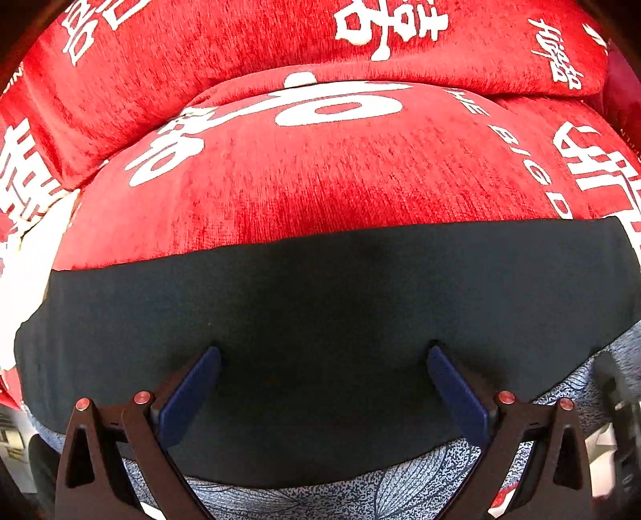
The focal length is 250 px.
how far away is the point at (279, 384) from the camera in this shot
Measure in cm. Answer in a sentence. Looking through the camera, the point at (279, 384) is about 9.7 cm away.
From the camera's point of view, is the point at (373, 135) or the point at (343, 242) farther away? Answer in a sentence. Between the point at (343, 242) and the point at (373, 135), the greater distance from the camera belongs to the point at (373, 135).
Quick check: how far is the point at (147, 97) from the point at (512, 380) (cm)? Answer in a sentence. Measured point to point, the point at (147, 97) and the point at (512, 380) are 49.6 cm apart.
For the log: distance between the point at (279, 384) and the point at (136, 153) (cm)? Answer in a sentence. The distance separating the point at (279, 384) and the point at (136, 153) is roughly 39.6 cm.
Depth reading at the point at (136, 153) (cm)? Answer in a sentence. Judging by eye, the point at (136, 153) is 27.0 cm from the camera.
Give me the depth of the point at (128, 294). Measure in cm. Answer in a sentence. The camera's distance to the point at (128, 294) comes out to 11.7 cm.
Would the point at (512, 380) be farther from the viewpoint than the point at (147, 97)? no
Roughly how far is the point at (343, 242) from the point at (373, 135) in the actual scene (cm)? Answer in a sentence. The actual distance between the point at (343, 242) and the point at (373, 135) is close to 11.3 cm.
